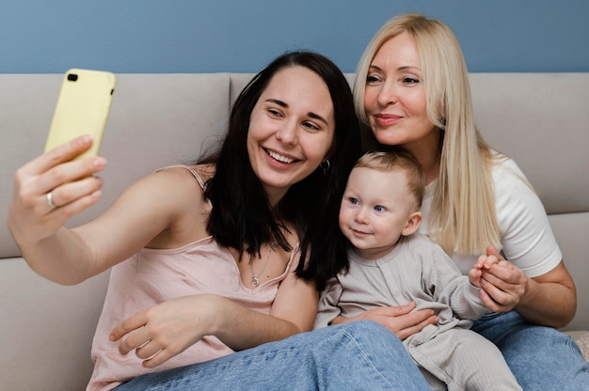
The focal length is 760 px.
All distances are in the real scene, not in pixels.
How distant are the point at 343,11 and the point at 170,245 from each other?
95 cm

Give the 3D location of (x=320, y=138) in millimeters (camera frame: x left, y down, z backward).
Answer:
(-51, -111, -1483)

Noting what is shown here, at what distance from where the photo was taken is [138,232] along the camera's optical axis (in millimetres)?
1196

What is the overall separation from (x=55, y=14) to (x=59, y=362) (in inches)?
29.4

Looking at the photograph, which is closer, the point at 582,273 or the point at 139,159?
the point at 139,159

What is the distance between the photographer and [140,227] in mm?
1199

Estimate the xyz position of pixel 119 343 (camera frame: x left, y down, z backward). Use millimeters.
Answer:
(316, 267, -1365)

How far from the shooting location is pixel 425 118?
155 centimetres

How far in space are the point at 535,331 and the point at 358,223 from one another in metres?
0.45

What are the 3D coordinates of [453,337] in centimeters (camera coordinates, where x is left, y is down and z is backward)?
(-31, 28, -146)

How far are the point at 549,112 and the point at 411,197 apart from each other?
0.76 meters

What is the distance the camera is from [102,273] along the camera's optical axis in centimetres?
160

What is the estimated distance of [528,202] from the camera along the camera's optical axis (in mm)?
1593

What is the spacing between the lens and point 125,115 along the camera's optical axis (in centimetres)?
158

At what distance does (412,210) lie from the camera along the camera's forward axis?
1.55m

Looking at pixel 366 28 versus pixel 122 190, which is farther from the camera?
pixel 366 28

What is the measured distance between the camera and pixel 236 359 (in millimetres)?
1212

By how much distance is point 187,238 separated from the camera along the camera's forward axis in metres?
1.38

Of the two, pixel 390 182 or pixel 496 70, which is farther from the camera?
pixel 496 70

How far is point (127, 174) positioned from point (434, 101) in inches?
25.7

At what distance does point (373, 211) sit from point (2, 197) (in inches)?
29.0
